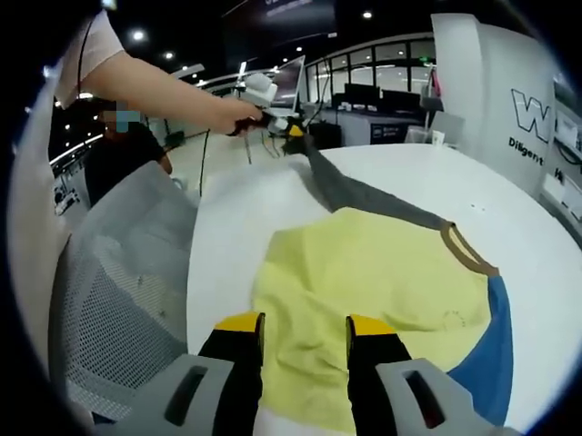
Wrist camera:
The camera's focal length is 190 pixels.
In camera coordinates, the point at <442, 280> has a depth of 7.7in.
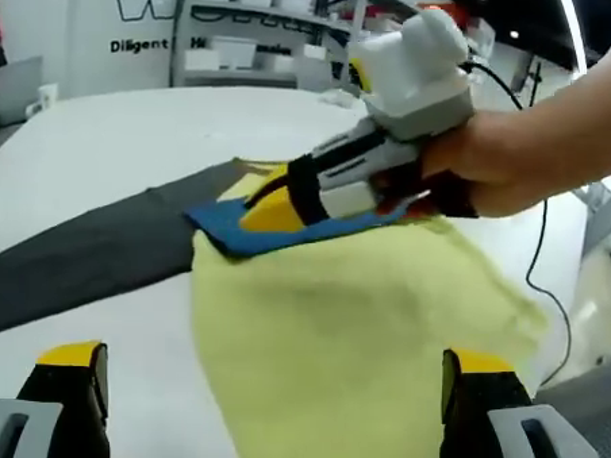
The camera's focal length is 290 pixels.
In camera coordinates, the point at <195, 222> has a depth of 10.8in.
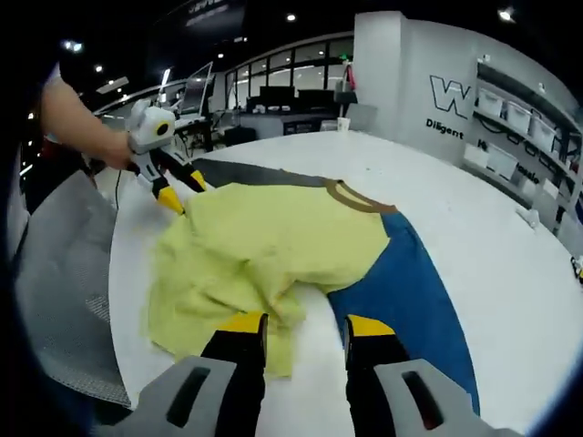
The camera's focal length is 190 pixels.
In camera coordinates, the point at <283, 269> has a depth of 6.2in.
